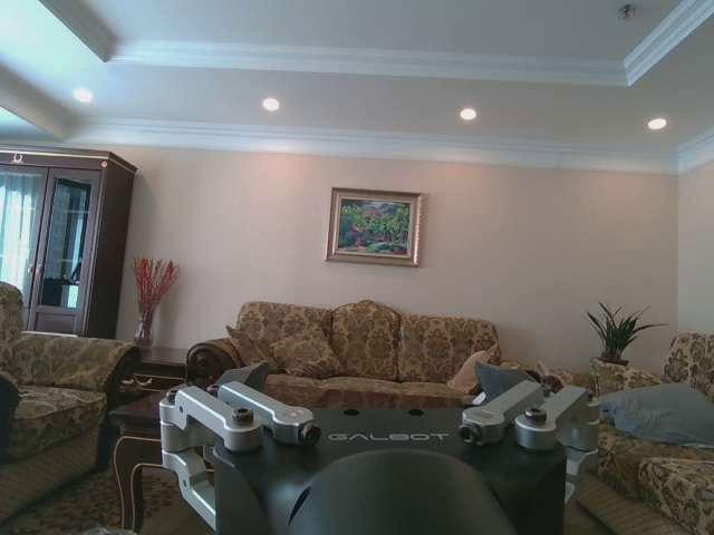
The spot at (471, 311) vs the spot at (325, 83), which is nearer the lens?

The spot at (325, 83)

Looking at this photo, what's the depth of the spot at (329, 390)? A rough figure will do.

~232 cm

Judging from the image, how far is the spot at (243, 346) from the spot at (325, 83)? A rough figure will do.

~188 cm

